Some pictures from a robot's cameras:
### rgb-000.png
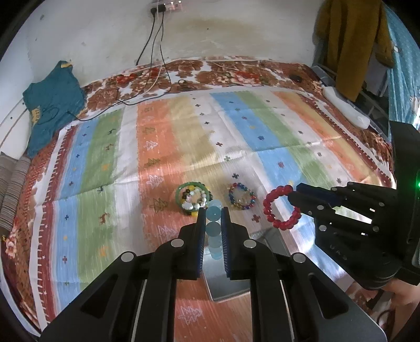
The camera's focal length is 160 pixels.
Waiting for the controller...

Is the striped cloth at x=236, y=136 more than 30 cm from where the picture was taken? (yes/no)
yes
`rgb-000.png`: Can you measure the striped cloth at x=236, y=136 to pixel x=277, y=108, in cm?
roughly 30.3 cm
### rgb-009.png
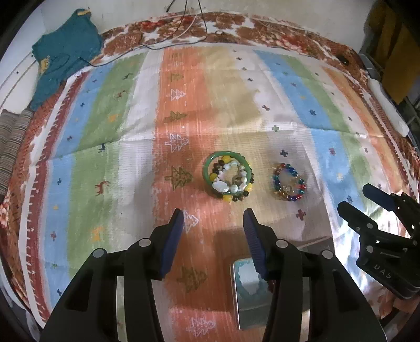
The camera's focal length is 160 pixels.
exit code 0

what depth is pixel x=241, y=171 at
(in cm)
roughly 25.6 cm
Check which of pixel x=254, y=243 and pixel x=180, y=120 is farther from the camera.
pixel x=180, y=120
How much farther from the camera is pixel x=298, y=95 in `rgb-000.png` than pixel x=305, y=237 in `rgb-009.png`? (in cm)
53.5 cm
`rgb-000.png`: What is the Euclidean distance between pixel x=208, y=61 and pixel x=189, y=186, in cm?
roughly 81.3 cm
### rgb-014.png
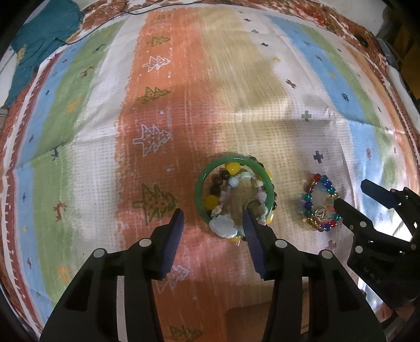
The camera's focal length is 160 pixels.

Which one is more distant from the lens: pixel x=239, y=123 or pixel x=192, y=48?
pixel x=192, y=48
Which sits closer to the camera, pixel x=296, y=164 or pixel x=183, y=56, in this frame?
pixel x=296, y=164
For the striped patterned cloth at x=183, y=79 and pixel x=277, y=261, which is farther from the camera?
the striped patterned cloth at x=183, y=79
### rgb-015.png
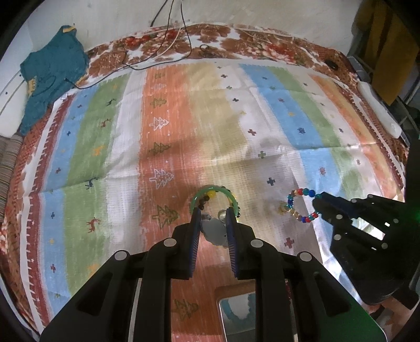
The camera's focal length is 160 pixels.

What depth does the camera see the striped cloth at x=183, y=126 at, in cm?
roughly 32.5 cm
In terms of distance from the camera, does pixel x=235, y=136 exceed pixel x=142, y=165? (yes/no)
yes
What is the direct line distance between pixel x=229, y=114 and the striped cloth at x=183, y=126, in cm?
roughly 10.7 cm
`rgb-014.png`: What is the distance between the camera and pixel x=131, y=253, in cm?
roughly 6.6 cm
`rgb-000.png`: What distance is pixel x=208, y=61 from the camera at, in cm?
roughly 79.5 cm
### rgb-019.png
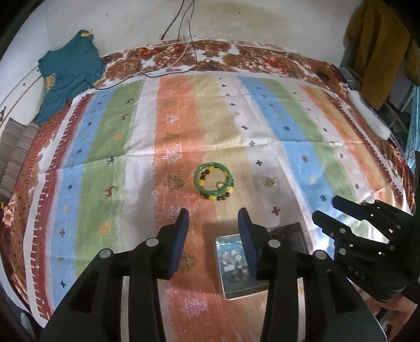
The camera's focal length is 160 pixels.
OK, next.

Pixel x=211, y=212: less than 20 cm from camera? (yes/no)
no
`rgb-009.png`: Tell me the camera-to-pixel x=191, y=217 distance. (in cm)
roughly 22.3 cm
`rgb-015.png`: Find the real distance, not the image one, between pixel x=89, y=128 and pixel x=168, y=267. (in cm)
roughly 41.1 cm
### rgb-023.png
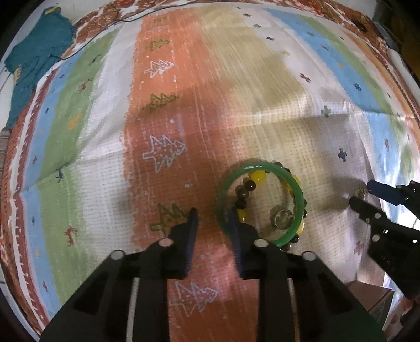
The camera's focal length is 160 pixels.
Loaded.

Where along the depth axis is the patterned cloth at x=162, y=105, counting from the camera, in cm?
roughly 15.9 cm
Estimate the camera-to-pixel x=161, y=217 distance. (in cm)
roughly 13.0 cm
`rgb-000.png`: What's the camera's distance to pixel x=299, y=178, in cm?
roughly 40.3 cm
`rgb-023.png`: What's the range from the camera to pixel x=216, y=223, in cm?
roughly 13.1 cm
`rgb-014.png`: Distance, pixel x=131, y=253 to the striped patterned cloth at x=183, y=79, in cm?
roughly 19.9 cm
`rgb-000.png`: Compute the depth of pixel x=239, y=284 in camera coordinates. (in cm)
roughly 24.1 cm
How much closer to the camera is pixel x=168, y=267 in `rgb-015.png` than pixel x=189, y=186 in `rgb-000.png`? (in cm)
30.5 cm
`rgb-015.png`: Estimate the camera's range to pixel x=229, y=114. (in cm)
roughly 34.8 cm
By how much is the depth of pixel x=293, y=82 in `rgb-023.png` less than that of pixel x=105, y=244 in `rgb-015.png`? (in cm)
4.0 cm
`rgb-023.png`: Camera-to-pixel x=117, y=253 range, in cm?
roughly 6.4 cm
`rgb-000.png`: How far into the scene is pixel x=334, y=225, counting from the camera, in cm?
roughly 10.4 cm
